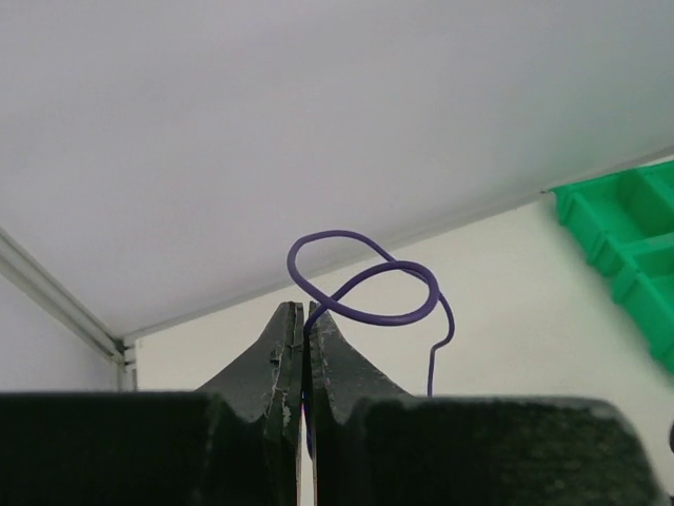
> How far from the camera would you say the spot at (407, 369) is?
A: 66.2 cm B: 231.1 cm C: 152.3 cm D: 100.4 cm
A
> Depth ordering question: the spot at (255, 452) in front of the spot at (489, 349) relative to the camera?
A: Yes B: No
A
> Using depth, how far is the spot at (28, 368) from the spot at (452, 255)?
A: 28.8 cm B: 63.3 cm
B
> Need to know the nearer one: the spot at (452, 255) or the spot at (28, 368).
A: the spot at (28, 368) B: the spot at (452, 255)
A
> How far into the scene is the spot at (536, 236), counting from the camera?
A: 128.9 cm B: 77.6 cm
B
> Calculate the distance from the spot at (255, 452) to the spot at (489, 349).
A: 216.5 cm B: 120.4 cm C: 37.2 cm D: 66.9 cm
D
> What's the distance between the spot at (368, 338) and the spot at (536, 236)?
A: 21.4 cm B: 33.4 cm C: 81.4 cm D: 52.1 cm
B
